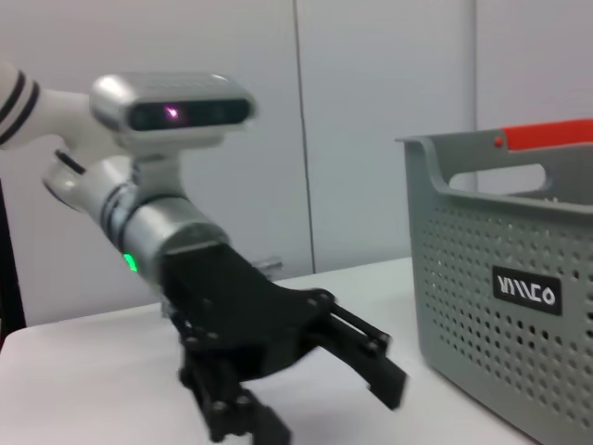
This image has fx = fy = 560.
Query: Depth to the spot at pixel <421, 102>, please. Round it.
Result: 0.86 meters
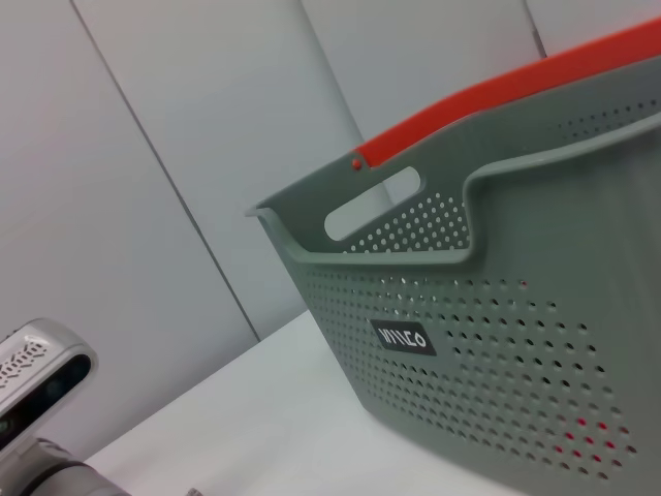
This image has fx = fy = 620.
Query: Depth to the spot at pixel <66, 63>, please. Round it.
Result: 0.75 meters
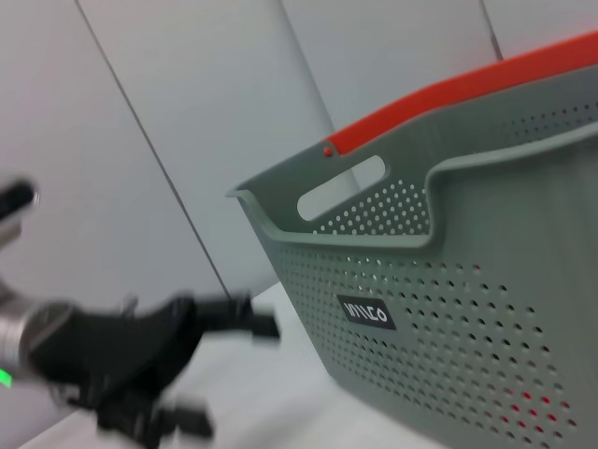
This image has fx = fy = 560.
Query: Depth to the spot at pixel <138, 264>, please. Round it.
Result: 0.81 meters
